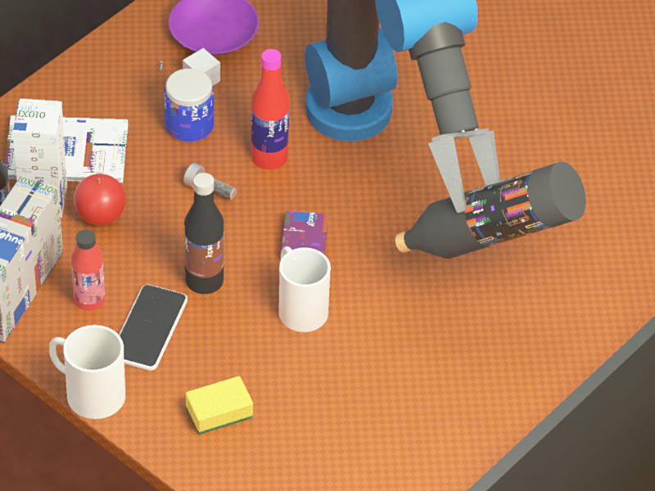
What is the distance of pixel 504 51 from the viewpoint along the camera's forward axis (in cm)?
454.8

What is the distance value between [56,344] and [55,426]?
1099 mm

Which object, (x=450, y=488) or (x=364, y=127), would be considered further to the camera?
(x=364, y=127)

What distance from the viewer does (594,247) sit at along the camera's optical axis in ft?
13.998

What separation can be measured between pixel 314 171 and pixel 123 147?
0.314 m

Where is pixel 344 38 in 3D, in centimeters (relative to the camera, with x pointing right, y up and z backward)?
(2.7, 32.9, -426.4)

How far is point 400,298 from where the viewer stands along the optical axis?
13.736 feet

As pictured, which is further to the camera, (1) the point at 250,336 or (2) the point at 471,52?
(2) the point at 471,52

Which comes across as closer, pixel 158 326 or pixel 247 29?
pixel 158 326

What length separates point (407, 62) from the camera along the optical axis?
452.4 centimetres

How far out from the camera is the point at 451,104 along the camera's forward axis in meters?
3.947

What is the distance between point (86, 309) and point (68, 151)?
327 mm

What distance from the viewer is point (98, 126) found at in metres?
4.393

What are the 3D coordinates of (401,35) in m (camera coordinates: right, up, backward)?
(0.109, 0.308, -3.942)

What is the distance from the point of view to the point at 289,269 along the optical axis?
162.38 inches

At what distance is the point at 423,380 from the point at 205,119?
1.980 feet

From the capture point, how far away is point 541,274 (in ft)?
13.867
